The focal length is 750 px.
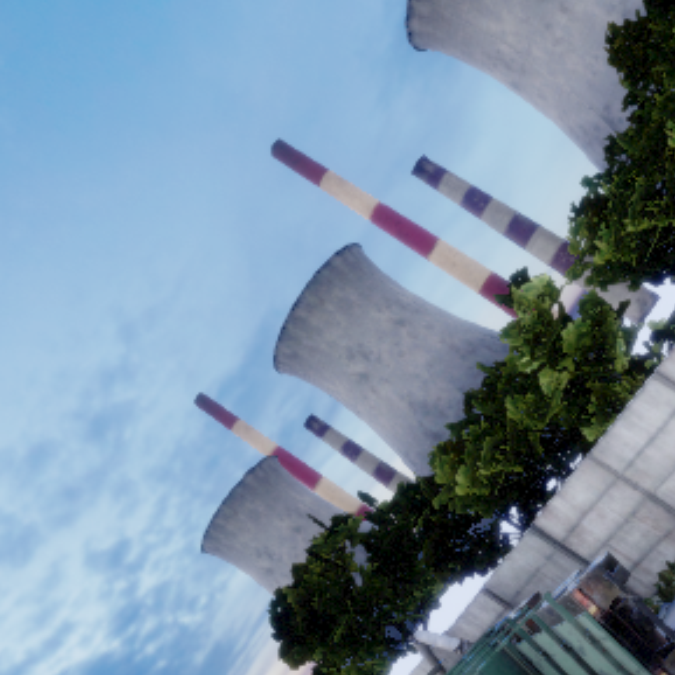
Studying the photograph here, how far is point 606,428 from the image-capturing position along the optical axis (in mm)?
18359

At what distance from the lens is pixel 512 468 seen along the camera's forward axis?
69.7 ft

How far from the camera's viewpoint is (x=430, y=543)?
26429 mm

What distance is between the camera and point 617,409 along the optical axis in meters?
18.8

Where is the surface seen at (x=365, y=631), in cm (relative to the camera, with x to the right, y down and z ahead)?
(116, 1213, 2896)

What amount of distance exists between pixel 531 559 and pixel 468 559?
730 cm

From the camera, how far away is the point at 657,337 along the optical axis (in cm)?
1878

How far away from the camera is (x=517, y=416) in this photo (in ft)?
66.1

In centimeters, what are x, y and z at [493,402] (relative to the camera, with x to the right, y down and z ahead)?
(512, 227, 2402)

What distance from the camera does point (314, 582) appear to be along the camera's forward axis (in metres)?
28.2

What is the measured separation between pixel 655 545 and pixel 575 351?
5.45m

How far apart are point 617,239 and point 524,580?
970 centimetres

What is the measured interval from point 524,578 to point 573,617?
7.45 m

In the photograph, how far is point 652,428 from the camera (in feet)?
56.9

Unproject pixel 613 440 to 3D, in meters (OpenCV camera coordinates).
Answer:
(6.83, 2.62, 17.93)

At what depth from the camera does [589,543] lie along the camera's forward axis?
19269 mm
